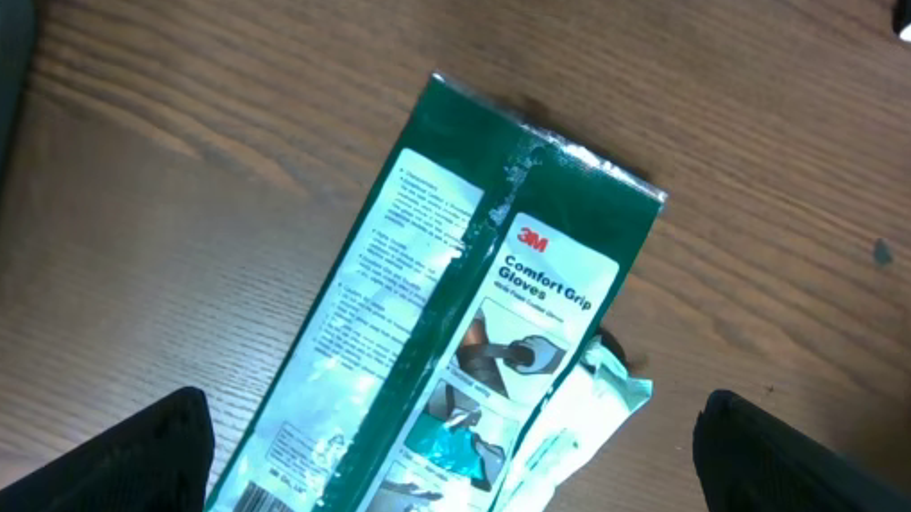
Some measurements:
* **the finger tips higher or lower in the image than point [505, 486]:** higher
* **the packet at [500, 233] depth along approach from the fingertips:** 19.4 centimetres
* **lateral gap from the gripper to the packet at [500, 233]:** right 2.6 centimetres
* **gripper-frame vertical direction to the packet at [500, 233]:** down
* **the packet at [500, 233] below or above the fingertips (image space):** above
